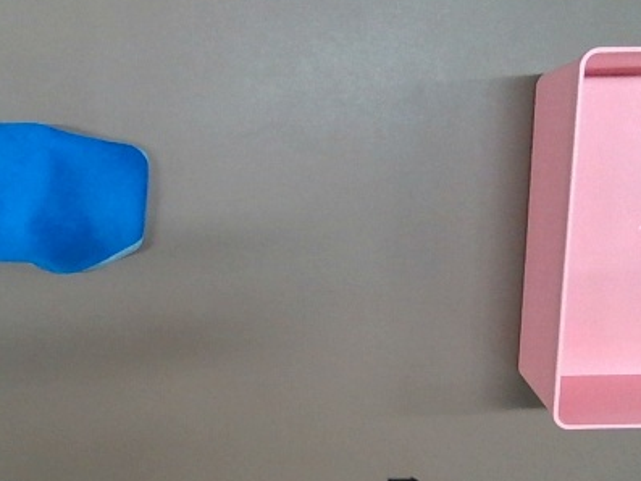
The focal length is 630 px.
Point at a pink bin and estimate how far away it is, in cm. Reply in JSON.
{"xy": [640, 328], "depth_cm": 62.2}
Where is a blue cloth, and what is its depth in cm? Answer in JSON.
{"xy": [44, 196], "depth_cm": 58.8}
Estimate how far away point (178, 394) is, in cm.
65.2
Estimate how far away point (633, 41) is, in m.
0.574
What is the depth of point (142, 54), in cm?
58.8
